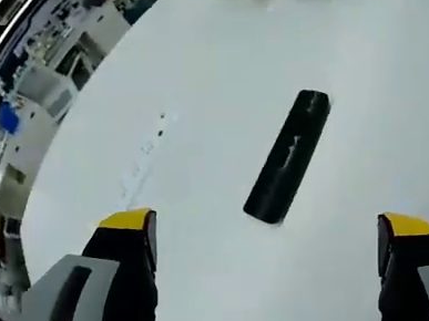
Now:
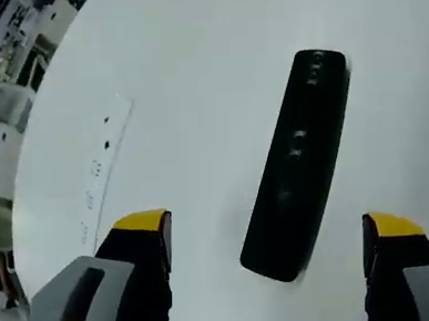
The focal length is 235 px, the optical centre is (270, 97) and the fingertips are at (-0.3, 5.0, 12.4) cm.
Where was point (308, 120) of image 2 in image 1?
[302, 130]
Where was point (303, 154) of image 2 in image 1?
[294, 149]
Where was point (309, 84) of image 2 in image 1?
[306, 111]
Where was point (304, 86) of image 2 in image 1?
[301, 111]
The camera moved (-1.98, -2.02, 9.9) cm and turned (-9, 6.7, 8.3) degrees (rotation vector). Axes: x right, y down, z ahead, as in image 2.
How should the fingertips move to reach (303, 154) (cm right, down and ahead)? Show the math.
Same point in image 1: (294, 149)
Lens distortion: small
With the camera's turn undone = (294, 149) rotated by (9, -6.7, -8.3) degrees = (271, 109)
Disparity in y = 109 - 154 = -45 px
Pixels from centre = 109 - 97 = 12 px
Depth = (focal length * move down - pixels from centre * move ahead) / disparity = (235 * (-2.02) - 12 * 9.9) / (-45) = (-474.7 - 118.8) / (-45) = -593.5 / (-45) = 13.2 cm
Right of the camera = (x - centre x) * depth / focal length = (303 - 270) * 13.2 / 235 = 1.9 cm
Down from the camera = (y - centre y) * depth / focal length = (154 - 97) * 13.2 / 235 = 3.2 cm
Offset = (right, down, depth) - fingertips = (1.9, 3.2, 13.2) - (-0.3, 5.0, 12.4) = (2.2, -1.8, 0.8) cm
Is that point where the fingertips would close? maybe
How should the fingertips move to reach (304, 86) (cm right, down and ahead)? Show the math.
Same point in image 1: (301, 111)
Lens distortion: small
With the camera's turn undone = (301, 111) rotated by (9, -6.7, -8.3) degrees = (272, 71)
Disparity in x = 272 - 304 = -32 px
Pixels from centre = 272 - 270 = 2 px
Depth = (focal length * move right - pixels from centre * move ahead) / disparity = (235 * (-1.98) - 2 * 9.9) / (-32) = (-465.3 - 19.8) / (-32) = -485.1 / (-32) = 15.2 cm
Right of the camera = (x - centre x) * depth / focal length = (304 - 270) * 15.2 / 235 = 2.2 cm
Down from the camera = (y - centre y) * depth / focal length = (86 - 97) * 15.2 / 235 = -0.7 cm
Offset = (right, down, depth) - fingertips = (2.2, -0.7, 15.2) - (-0.3, 5.0, 12.4) = (2.5, -5.7, 2.8) cm
Is that point where the fingertips would close? no
